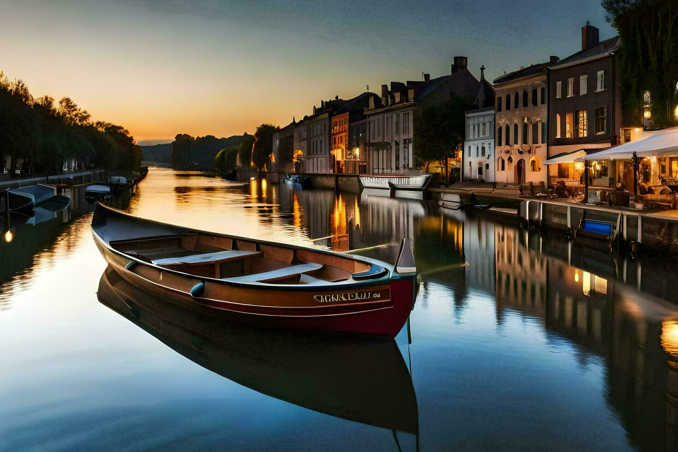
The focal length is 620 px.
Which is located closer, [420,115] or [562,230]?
[562,230]

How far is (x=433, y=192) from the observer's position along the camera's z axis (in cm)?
5694

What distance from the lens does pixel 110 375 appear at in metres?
10.1

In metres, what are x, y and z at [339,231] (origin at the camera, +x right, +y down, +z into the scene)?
(0.04, 0.31, 33.38)

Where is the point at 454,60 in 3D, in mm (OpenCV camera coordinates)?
(13995, -19949, 74875)

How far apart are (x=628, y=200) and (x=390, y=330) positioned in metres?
18.5

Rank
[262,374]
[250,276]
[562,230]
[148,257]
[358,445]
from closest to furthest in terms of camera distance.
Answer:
[358,445] < [262,374] < [250,276] < [148,257] < [562,230]

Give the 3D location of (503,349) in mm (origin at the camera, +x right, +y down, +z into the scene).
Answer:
(2921, 2200, 11023)

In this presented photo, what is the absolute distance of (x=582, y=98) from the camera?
152 ft

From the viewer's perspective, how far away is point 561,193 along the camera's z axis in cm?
3403

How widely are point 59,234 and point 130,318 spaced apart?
68.4ft

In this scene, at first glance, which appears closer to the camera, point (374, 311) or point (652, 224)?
point (374, 311)

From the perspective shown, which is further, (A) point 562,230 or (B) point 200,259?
(A) point 562,230

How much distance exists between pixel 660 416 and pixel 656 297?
27.4 feet

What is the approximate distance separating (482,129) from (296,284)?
54.1 metres

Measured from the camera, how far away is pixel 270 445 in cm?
748

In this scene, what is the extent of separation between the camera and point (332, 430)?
26.0 feet

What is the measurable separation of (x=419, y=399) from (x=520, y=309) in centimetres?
632

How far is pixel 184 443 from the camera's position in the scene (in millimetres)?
7531

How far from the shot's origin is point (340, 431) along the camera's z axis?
7.91 m

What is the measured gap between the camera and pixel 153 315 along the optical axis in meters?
13.9

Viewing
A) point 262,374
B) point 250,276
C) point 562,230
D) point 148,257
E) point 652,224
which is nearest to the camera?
point 262,374

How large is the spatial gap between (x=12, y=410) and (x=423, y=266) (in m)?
14.5
